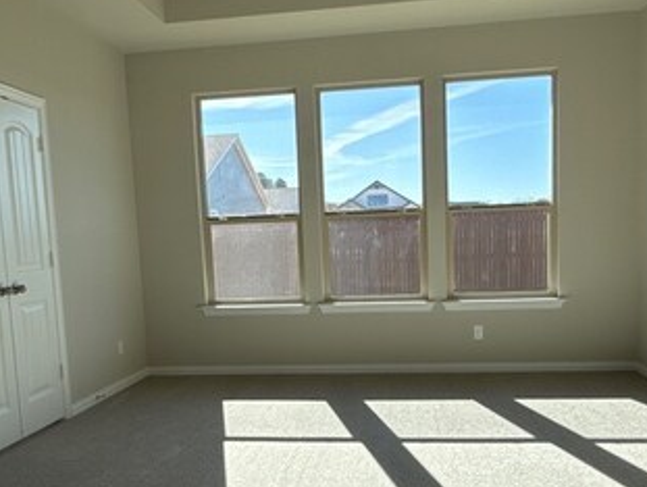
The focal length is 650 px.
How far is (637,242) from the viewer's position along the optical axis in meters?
4.88

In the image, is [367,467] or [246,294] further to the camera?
[246,294]

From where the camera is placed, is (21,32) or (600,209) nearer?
(21,32)

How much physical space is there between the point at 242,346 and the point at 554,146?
2.94 metres

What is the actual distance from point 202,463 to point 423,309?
238 cm

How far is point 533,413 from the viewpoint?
3.92 metres

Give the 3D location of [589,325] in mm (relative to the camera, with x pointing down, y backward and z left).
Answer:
(648, -4948, -2060)

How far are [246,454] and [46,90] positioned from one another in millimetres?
2670

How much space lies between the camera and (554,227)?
5.04 m

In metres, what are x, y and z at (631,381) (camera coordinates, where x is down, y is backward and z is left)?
(1.00, -4.56, -2.21)

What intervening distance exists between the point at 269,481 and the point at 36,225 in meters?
2.26

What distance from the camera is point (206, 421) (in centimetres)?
405

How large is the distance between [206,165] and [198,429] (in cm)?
239

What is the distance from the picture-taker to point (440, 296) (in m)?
5.14

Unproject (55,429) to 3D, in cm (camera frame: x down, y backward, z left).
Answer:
(118, -400, 170)

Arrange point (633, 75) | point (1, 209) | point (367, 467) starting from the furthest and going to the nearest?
point (633, 75) → point (1, 209) → point (367, 467)

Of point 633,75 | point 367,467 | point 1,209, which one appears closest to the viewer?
point 367,467

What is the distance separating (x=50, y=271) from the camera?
421 centimetres

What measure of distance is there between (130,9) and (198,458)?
2.94 metres

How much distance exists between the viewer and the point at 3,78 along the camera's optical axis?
3869 millimetres

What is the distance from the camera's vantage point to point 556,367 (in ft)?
16.4

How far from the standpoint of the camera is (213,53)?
5311mm

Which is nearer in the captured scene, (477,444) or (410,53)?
(477,444)
